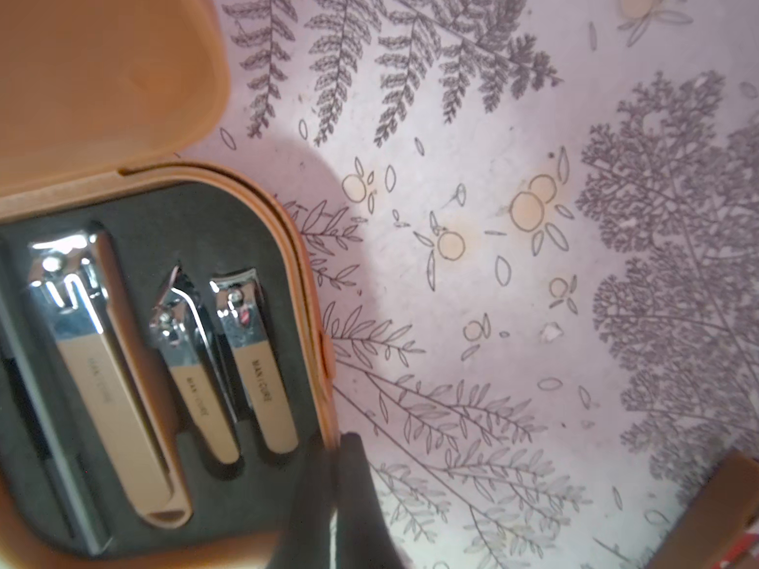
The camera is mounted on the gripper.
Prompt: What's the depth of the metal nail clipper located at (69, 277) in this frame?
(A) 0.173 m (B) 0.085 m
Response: B

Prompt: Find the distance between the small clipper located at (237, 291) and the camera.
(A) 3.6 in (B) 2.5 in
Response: A

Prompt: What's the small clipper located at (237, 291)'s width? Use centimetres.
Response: 1.1 cm

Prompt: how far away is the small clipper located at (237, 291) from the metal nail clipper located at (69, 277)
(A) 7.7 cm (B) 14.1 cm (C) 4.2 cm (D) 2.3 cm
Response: C

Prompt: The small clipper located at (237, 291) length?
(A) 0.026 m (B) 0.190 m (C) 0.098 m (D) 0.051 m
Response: D

